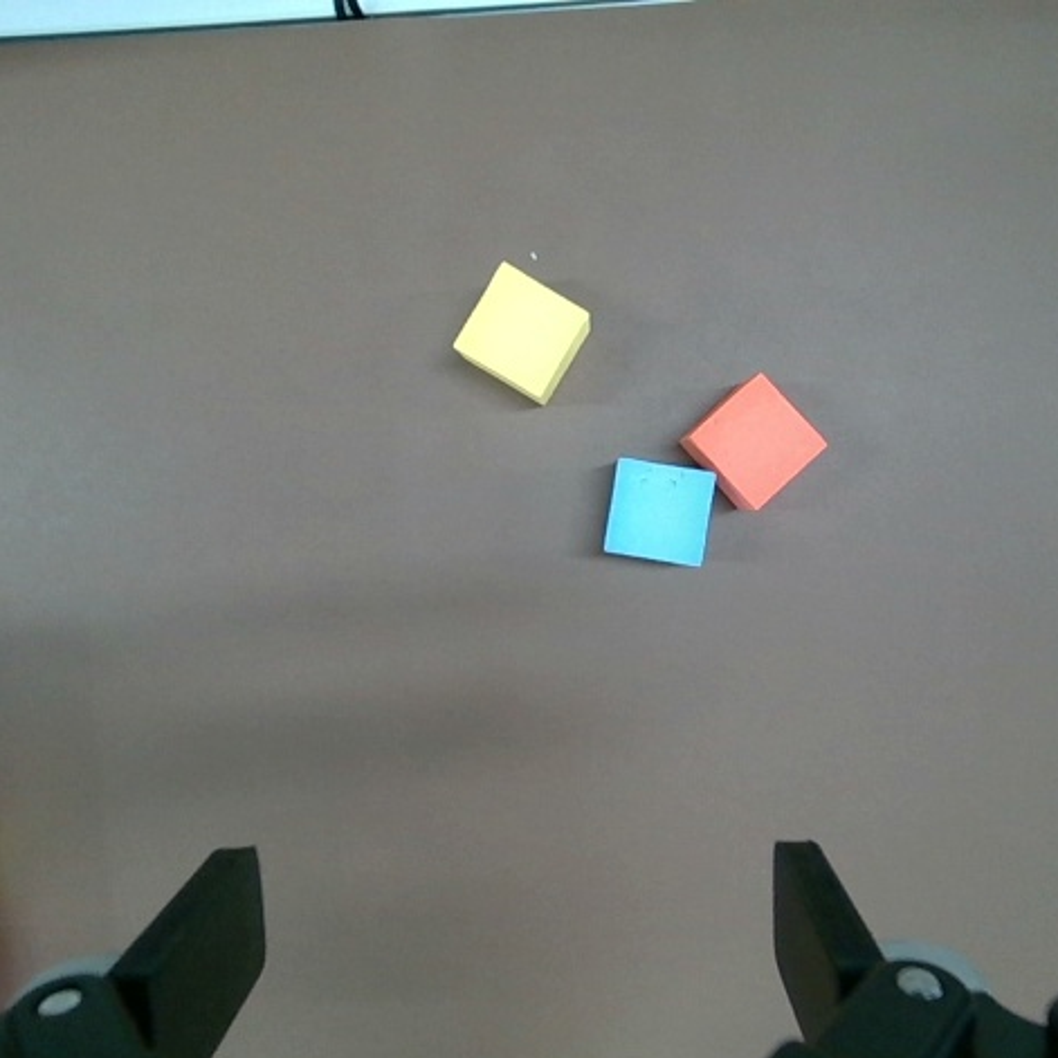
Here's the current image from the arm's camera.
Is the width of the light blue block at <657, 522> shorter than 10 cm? Yes.
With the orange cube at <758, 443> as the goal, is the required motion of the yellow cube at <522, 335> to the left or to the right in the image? Right.
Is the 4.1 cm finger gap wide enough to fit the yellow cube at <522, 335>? No.
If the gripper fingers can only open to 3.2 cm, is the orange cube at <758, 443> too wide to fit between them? Yes.
